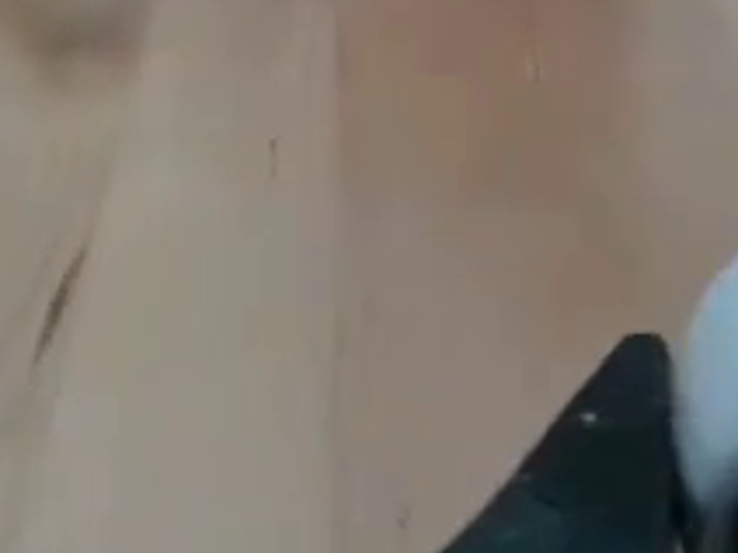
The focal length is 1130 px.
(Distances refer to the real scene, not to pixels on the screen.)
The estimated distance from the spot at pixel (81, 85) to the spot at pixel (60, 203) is 42 mm.
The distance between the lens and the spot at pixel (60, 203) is 245 mm.
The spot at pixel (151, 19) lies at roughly 291 mm from the camera.
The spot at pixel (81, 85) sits 275 mm from the camera.
